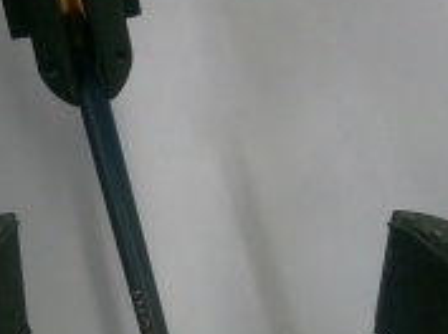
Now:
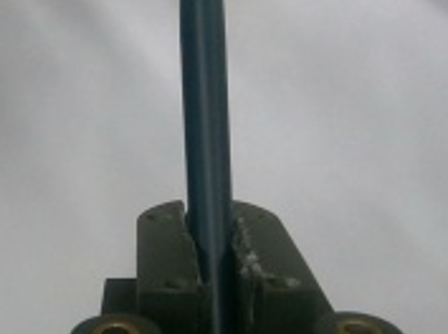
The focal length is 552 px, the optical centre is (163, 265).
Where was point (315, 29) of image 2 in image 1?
[421, 148]
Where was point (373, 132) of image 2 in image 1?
hidden
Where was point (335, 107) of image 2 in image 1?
hidden
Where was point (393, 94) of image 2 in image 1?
out of view
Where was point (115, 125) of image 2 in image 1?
[199, 179]
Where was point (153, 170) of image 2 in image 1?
[222, 239]
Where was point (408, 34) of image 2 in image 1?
out of view
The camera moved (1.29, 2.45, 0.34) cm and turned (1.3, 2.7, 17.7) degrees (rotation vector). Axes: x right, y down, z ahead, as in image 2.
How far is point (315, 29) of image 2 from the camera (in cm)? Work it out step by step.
In image 1: (421, 148)
Lens distortion: small
Corrected for the turn = (421, 148) rotated by (-1.3, -2.7, -17.7) degrees = (345, 96)
Disparity in y = 96 - 29 = 67 px
Pixels from centre = 96 - 265 = -169 px
Depth = (focal length · move down - pixels from centre · move ahead) / disparity = (552 · 2.45 - (-169) · 0.34) / 67 = (1352.4 - (-57.46)) / 67 = 1409.86 / 67 = 21.0 cm
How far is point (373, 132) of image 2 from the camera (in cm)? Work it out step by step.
In image 1: hidden, so can't triangulate
Depth by eye ≈ 18.2 cm
